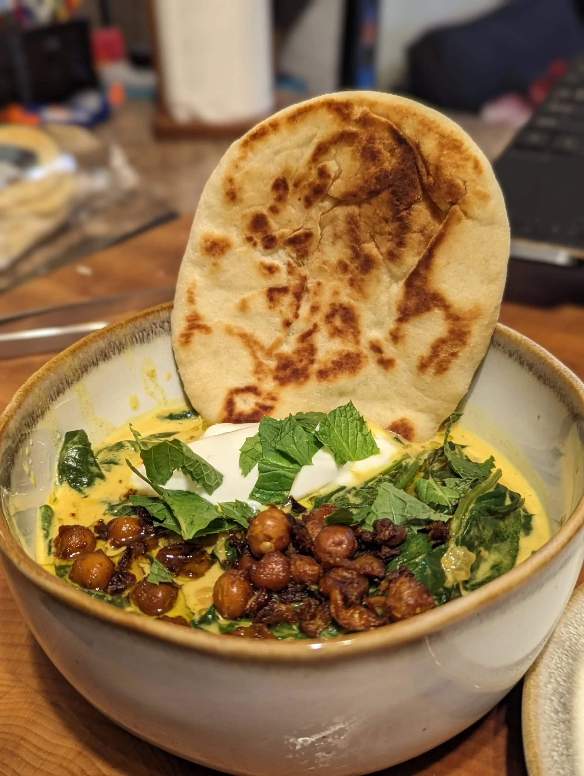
Query: Please report the distance between the lens and the dollop of yogurt near x=242, y=486. Give it in inches. Number only.
Result: 13.7
Query: So how far away from us is pixel x=293, y=119 in this picture, in inches? Number only.
Result: 13.6
Query: The naan bread near x=343, y=265 is further than the roasted chickpea cluster near x=256, y=573 by how much, in inches? Number only.
Result: 2.4
Query: I'd like the distance from the camera to pixel x=303, y=344. Give it in inches. Number only.
Result: 15.0
Query: Find the depth of pixel x=123, y=527. Give it in inches. Number only.
Result: 13.1
